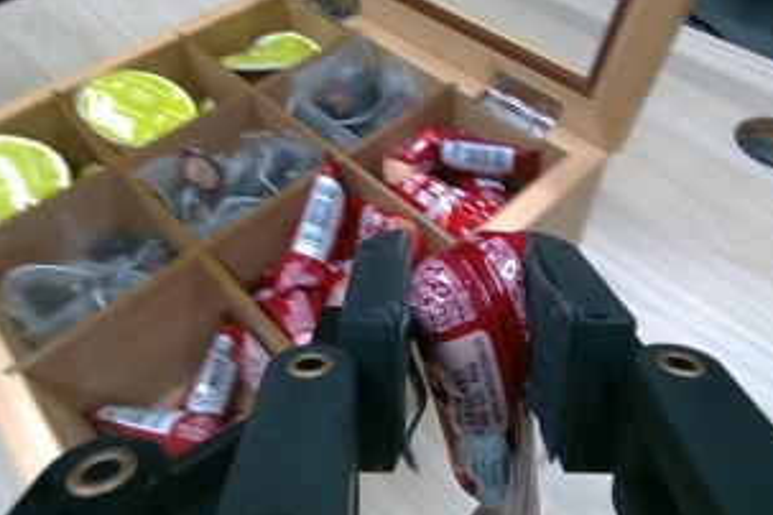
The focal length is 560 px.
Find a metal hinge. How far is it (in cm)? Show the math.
Position in the image: (514, 100)
Opposite edges: (509, 124), (531, 86)
Apparent span = sqrt((531 - 509)^2 + (124 - 86)^2) = 44 px
True span ≈ 2.0 cm
Depth = focal length * true span / apparent span = 560 * 2.0 / 44 = 25.5 cm
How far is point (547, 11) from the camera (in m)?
0.443
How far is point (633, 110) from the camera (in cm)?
22.5
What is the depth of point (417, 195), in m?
0.226
